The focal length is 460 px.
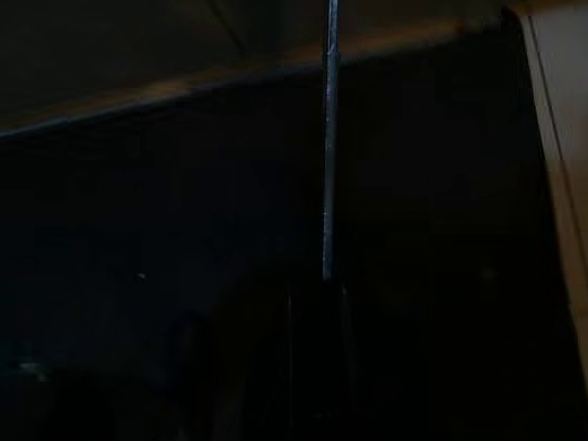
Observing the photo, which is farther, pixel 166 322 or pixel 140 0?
pixel 166 322

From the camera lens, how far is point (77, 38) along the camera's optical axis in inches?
20.05

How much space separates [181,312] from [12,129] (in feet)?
1.36

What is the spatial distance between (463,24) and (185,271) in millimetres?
534

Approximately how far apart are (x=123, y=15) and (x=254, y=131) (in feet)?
0.81

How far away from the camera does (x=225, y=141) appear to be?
0.68m

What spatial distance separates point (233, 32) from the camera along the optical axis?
0.55 metres

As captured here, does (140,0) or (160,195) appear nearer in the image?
(140,0)

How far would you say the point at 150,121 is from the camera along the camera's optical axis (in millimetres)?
703

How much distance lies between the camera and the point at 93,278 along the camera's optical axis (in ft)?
2.30

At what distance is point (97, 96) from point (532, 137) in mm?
628

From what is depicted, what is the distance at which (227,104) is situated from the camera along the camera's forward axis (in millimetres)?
684

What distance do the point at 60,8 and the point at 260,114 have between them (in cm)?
29.4

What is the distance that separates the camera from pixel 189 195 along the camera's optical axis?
0.69 metres

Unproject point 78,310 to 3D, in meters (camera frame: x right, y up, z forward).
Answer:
(-0.333, -0.138, 0.698)

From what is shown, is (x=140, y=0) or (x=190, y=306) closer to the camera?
(x=140, y=0)

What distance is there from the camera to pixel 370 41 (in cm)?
64.3

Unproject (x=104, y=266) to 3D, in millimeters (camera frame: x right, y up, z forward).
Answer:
(-293, -70, 699)

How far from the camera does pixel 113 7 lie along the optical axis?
0.47 meters

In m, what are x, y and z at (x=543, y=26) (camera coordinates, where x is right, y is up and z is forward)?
(0.346, 0.269, 0.623)

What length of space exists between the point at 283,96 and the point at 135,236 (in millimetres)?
312
